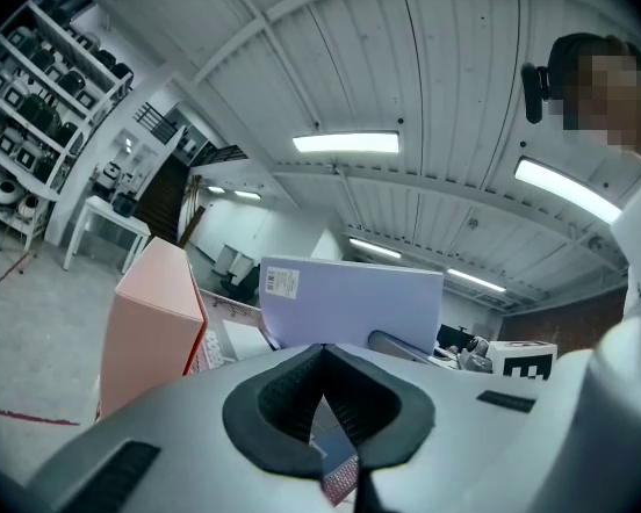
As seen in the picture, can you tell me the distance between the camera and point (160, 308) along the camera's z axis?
0.08 metres

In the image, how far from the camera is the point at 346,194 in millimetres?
3102

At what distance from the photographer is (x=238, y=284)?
10.381 feet

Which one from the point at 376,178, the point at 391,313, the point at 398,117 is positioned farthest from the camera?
the point at 376,178

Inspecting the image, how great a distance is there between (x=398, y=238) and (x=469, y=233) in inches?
59.91

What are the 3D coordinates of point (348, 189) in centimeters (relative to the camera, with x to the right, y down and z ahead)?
(47.9, -113.0, 283.3)

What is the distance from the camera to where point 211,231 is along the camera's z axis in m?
5.01

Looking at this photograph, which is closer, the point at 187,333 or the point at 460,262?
the point at 187,333

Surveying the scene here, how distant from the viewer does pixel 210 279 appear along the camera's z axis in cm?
346.4

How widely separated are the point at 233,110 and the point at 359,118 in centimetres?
203.7

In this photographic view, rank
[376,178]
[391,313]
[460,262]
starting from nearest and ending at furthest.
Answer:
[391,313]
[376,178]
[460,262]

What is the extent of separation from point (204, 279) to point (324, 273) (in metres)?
3.94

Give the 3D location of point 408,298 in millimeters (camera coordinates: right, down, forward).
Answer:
(97, 47, 179)

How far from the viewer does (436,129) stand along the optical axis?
1.27 meters

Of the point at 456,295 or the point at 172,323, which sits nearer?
the point at 172,323

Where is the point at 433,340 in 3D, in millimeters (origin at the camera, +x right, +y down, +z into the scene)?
(125, 93, 162)

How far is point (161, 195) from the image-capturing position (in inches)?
152.84

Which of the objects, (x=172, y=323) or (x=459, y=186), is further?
(x=459, y=186)

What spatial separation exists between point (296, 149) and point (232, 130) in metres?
1.11

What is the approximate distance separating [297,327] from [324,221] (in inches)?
144.14

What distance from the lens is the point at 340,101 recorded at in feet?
4.85

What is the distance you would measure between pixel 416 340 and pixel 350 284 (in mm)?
100

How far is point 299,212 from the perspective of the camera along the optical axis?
13.498 feet
